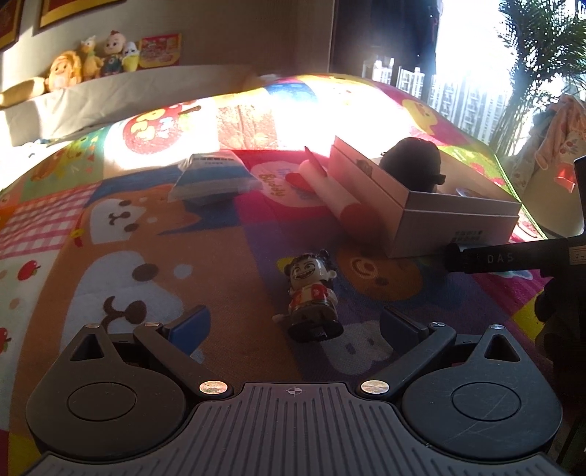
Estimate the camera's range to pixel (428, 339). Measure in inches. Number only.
3.3
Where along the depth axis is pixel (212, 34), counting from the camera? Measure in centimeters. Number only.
118.1
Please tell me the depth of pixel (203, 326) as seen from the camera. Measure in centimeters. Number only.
12.1
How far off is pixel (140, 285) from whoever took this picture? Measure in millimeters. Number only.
186
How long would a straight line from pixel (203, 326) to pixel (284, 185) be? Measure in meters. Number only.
0.266
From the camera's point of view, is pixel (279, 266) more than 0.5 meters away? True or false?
false
